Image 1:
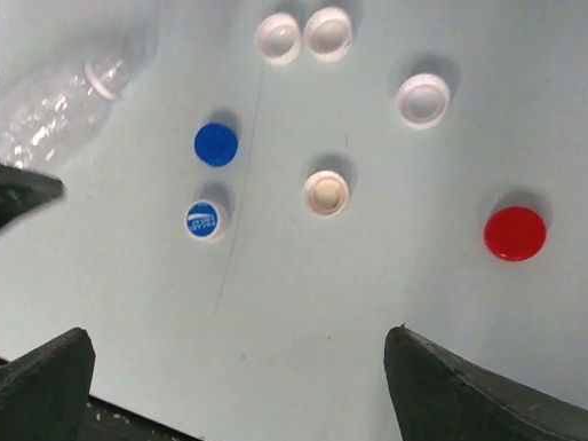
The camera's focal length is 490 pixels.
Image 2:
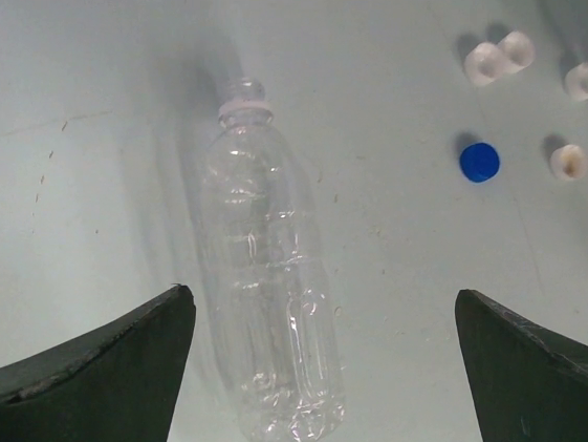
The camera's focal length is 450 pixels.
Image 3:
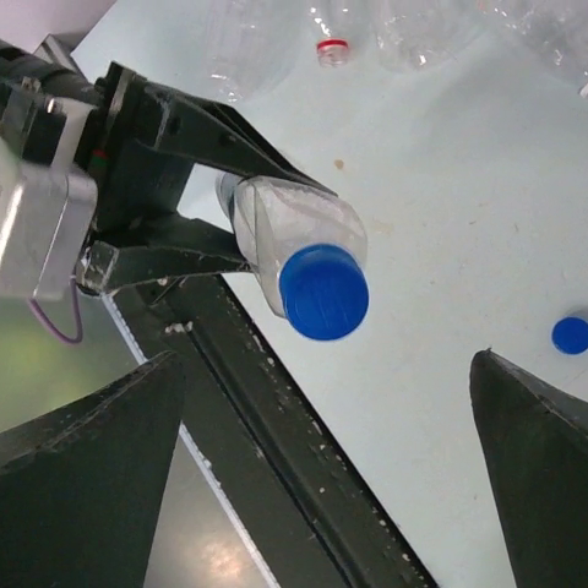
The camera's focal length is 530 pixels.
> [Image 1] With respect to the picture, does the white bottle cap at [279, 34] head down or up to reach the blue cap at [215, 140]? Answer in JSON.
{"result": "down"}
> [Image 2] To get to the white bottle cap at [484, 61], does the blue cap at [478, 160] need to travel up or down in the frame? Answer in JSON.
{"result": "up"}
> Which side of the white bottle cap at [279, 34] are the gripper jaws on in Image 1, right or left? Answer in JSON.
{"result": "left"}
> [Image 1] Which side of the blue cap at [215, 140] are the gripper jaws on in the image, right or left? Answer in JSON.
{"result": "right"}
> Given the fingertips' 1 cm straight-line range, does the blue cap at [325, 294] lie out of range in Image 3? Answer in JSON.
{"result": true}
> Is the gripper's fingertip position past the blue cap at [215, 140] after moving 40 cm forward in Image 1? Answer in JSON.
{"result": true}
